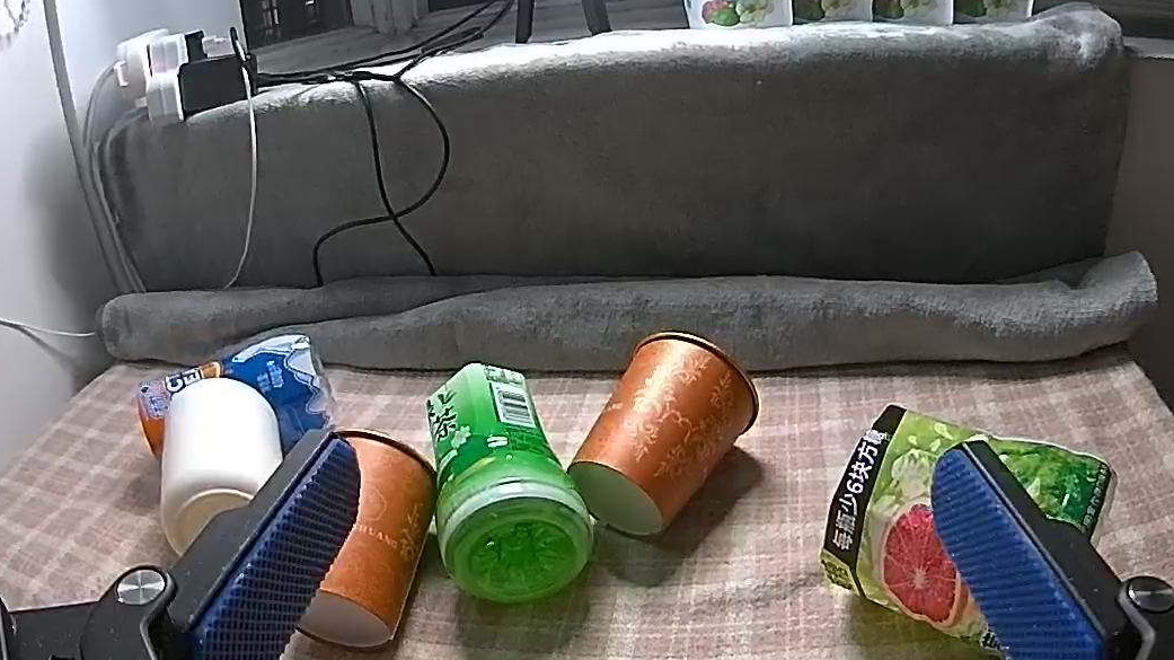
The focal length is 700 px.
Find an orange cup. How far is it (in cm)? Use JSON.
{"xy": [677, 410], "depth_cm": 31.1}
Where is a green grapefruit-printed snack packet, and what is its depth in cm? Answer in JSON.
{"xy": [883, 553], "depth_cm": 21.7}
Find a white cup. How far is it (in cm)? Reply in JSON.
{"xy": [219, 456], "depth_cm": 27.7}
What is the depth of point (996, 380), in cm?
37.6
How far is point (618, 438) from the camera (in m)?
0.299
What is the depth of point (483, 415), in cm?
31.4
